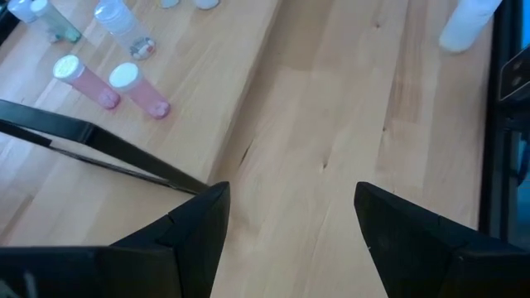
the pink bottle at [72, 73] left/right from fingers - left: 7.6in
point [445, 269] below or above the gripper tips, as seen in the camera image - below
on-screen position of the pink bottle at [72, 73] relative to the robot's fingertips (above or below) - above
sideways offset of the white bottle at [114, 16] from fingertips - left: 6.6in
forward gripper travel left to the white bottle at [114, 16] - 8.1in
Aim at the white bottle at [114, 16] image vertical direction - up
